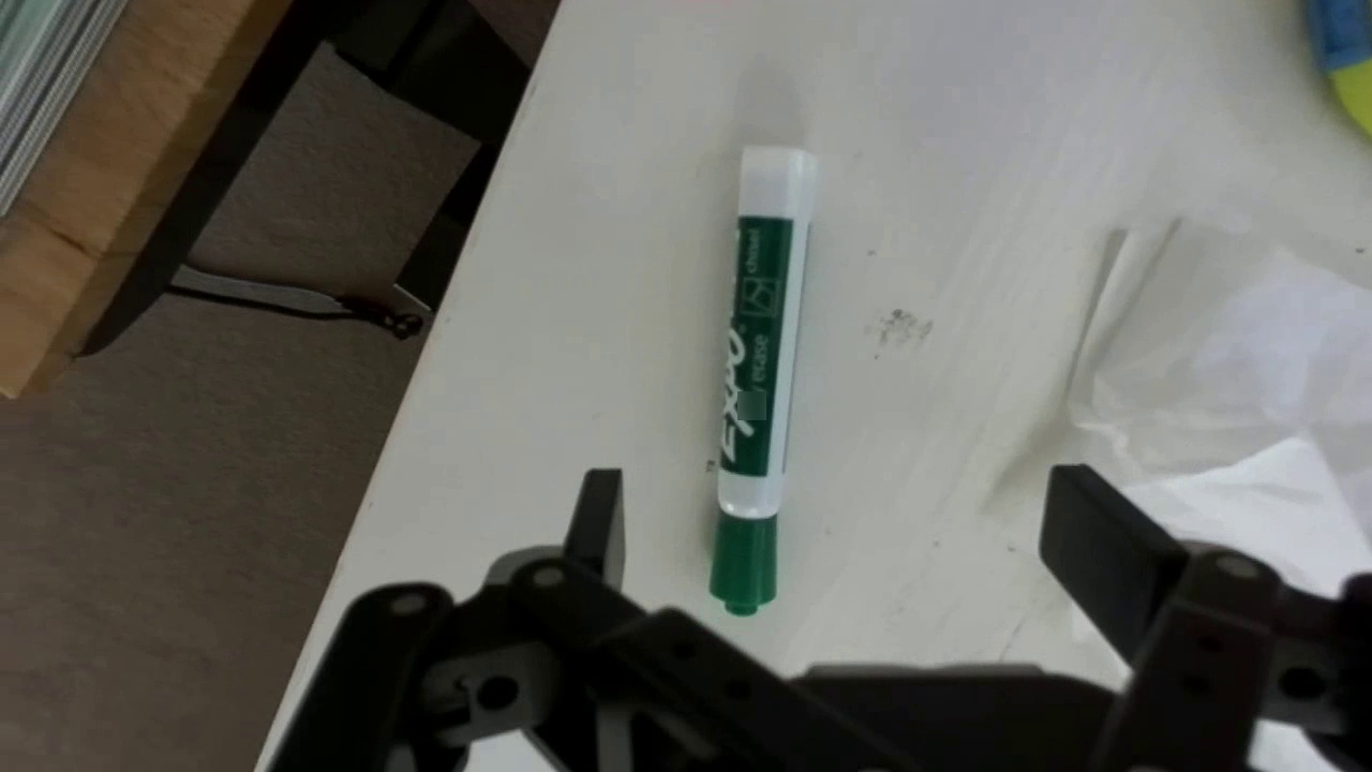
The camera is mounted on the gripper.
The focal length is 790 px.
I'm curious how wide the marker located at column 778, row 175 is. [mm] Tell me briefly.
Something like 17 mm.
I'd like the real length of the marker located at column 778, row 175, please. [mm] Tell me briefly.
Around 119 mm long.
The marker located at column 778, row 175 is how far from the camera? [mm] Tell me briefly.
Close to 187 mm.
